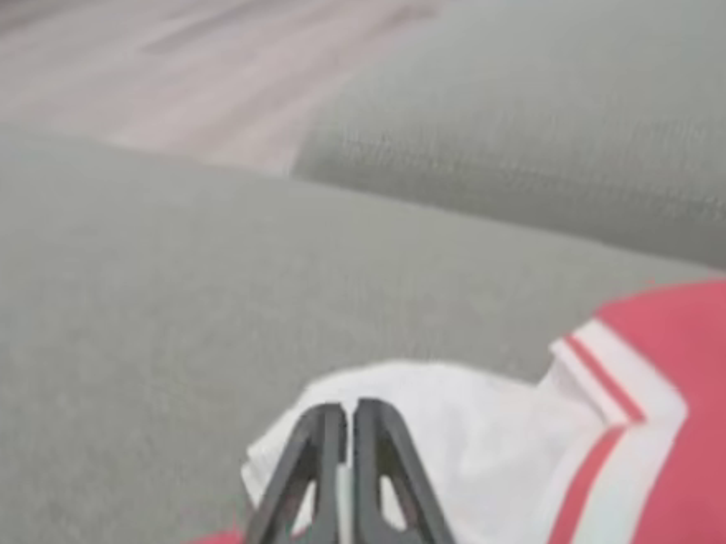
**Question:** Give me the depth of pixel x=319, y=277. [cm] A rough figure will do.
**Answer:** I'd estimate 33cm.

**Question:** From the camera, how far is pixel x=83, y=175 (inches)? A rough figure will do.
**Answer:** Pixel x=83, y=175 sits about 17in away.

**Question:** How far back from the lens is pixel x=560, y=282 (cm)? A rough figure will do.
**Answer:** Looks like 33cm.

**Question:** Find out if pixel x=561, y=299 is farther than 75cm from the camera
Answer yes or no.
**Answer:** No.

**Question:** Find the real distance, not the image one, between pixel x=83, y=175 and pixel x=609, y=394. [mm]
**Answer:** Looks like 334mm.

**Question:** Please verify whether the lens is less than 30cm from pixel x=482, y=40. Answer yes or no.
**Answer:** No.

